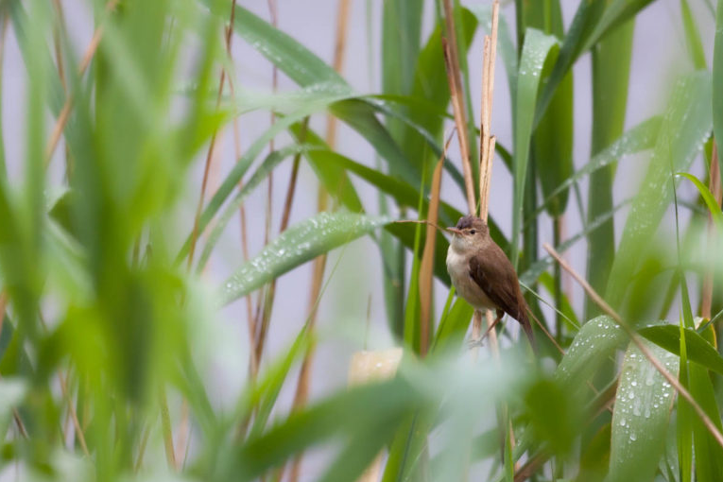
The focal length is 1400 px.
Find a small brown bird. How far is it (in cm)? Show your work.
Position in the image: (484, 273)
Opposite edges: (455, 226), (534, 346)
Size in the image = √((534 − 455)² + (346 − 226)²) = 144 px
Real size ≈ 12.9 cm
Depth = focal length × real size ÷ size in the image = 1400 × 12.9 ÷ 144 = 125.4 cm
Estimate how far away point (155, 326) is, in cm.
70.4
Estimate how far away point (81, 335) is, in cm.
71.3
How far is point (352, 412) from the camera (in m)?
0.71
